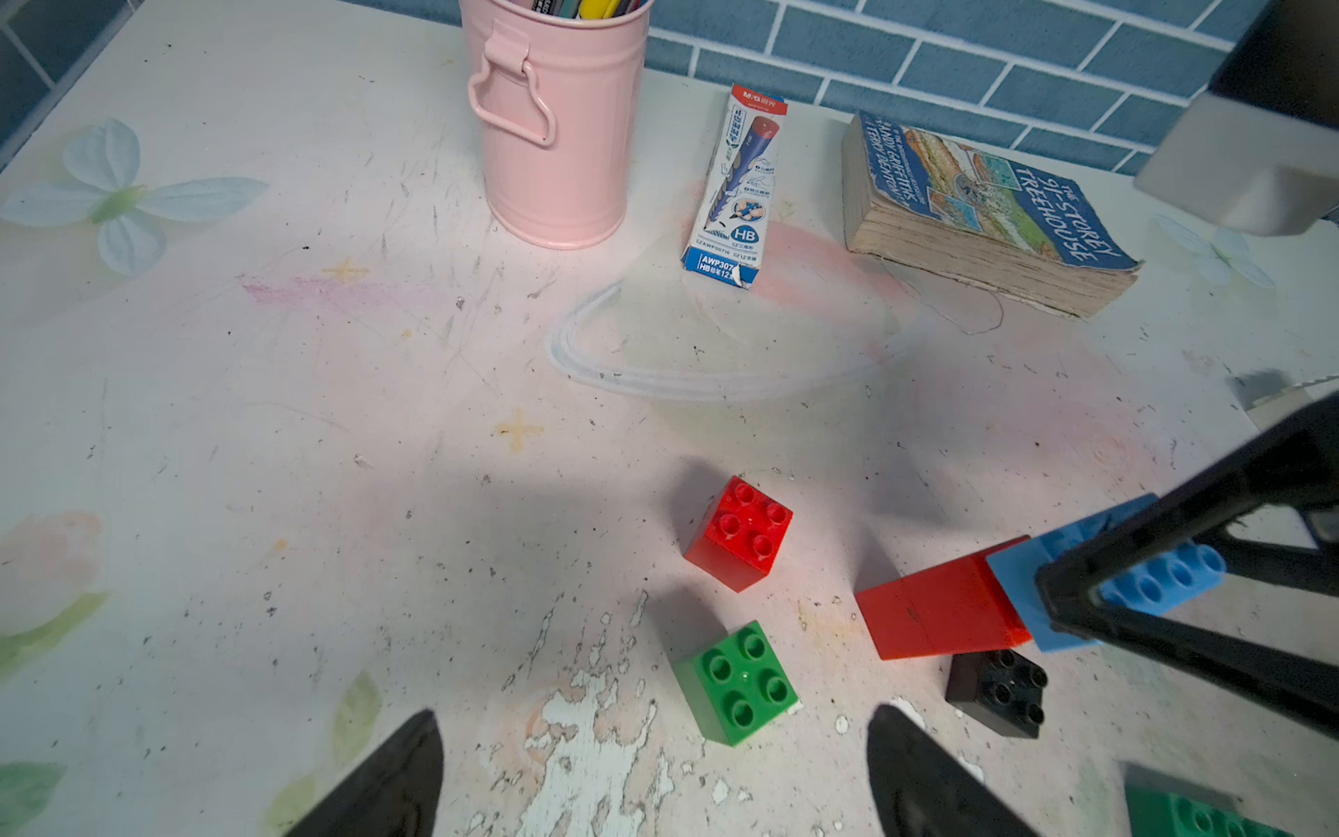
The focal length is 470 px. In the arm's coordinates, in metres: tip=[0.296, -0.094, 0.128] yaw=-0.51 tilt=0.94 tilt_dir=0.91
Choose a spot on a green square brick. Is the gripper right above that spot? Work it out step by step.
Green square brick: pixel (736, 687)
Spot straight below the gripper: (596, 705)
Offset right in the image ≈ 0.049 m
Offset up in the image ≈ 0.005 m
Image right, in the arm's axes = (cos(yaw), sin(yaw)) = (cos(-0.51), sin(-0.51)) = (0.873, -0.488)
Image up, in the arm's axes = (-sin(yaw), cos(yaw)) = (0.488, 0.873)
Move = offset right * image right + offset up * image up = 0.049 * (0.873, -0.488) + 0.005 * (0.488, 0.873) = (0.045, -0.020) m
New position = tip + move = (0.296, -0.094) + (0.045, -0.020) = (0.341, -0.114) m
Length of the move = sqrt(0.045^2 + (-0.020)^2) = 0.049 m
Lined up (within 0.02 m)? 0.049 >= 0.02, so no
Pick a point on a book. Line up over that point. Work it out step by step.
Book: pixel (959, 213)
Spot straight below the gripper: (596, 705)
Offset right in the image ≈ 0.239 m
Offset up in the image ≈ 0.290 m
Image right, in the arm's axes = (cos(yaw), sin(yaw)) = (cos(-0.51), sin(-0.51)) = (0.873, -0.488)
Image up, in the arm's axes = (-sin(yaw), cos(yaw)) = (0.488, 0.873)
Move = offset right * image right + offset up * image up = 0.239 * (0.873, -0.488) + 0.290 * (0.488, 0.873) = (0.350, 0.137) m
New position = tip + move = (0.296, -0.094) + (0.350, 0.137) = (0.646, 0.043) m
Length of the move = sqrt(0.350^2 + 0.137^2) = 0.376 m
Already lined up (within 0.02 m)? 0.376 >= 0.02, so no
